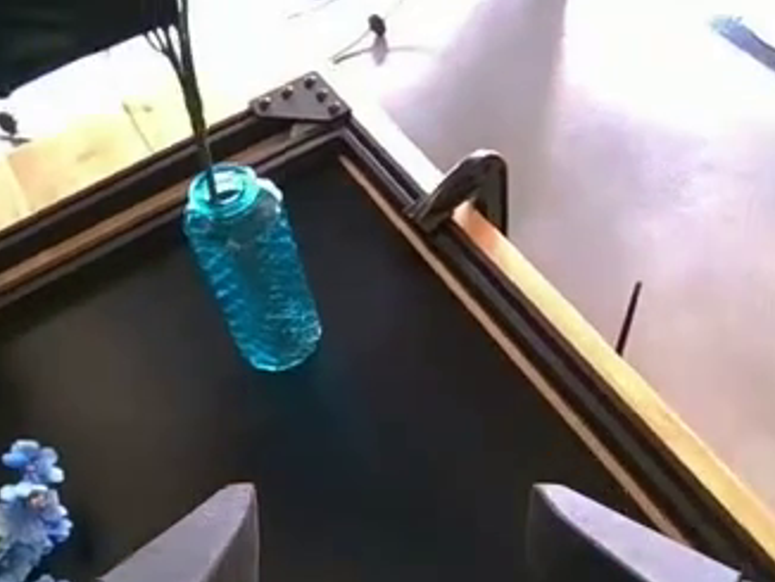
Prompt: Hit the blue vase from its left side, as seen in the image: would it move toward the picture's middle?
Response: yes

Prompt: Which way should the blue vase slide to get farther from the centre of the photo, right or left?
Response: left

